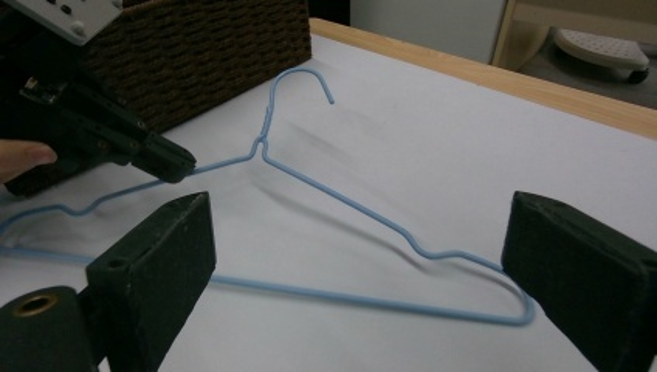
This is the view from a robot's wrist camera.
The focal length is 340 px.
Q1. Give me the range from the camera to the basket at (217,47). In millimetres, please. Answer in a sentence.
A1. Its depth is about 372 millimeters.

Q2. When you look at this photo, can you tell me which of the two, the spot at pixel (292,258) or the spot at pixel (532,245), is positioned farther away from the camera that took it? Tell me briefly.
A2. Looks like the spot at pixel (292,258).

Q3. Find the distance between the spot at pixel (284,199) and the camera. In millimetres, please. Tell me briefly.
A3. Roughly 287 millimeters from the viewpoint.

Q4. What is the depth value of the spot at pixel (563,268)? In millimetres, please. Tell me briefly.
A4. Close to 77 millimeters.

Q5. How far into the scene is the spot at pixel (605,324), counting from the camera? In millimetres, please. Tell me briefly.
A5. Maybe 67 millimeters.

